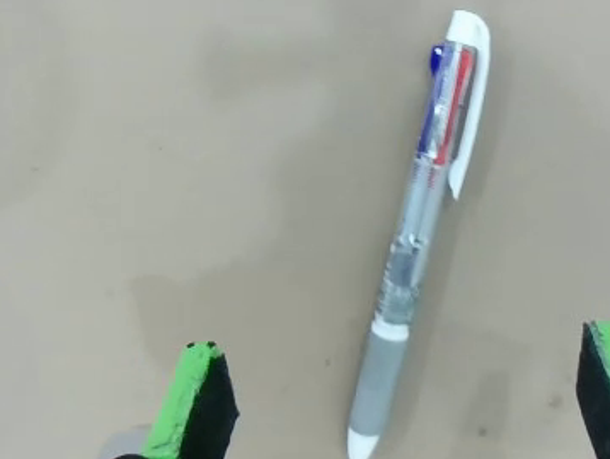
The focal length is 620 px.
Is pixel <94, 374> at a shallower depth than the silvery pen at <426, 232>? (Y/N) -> N
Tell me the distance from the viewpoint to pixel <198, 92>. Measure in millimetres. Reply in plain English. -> The depth is 164 mm.
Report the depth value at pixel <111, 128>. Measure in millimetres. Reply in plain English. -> The depth is 168 mm.
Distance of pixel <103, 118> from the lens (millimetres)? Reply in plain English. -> Looks like 167 mm.
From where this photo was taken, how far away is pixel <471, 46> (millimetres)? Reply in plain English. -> Close to 150 mm.
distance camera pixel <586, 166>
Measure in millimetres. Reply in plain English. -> The depth is 162 mm.
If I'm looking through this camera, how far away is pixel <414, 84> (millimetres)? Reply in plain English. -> About 159 mm.
